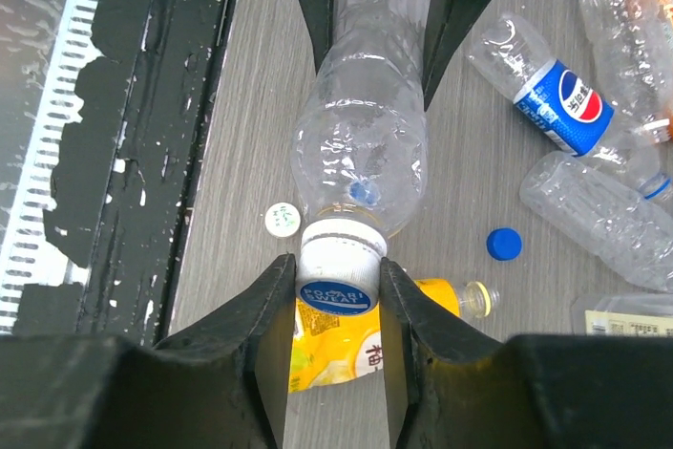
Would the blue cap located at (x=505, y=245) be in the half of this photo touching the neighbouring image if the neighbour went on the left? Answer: No.
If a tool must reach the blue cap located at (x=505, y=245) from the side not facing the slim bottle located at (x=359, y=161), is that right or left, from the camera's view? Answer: Right.
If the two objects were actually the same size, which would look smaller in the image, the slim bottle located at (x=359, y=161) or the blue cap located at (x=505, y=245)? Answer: The blue cap.
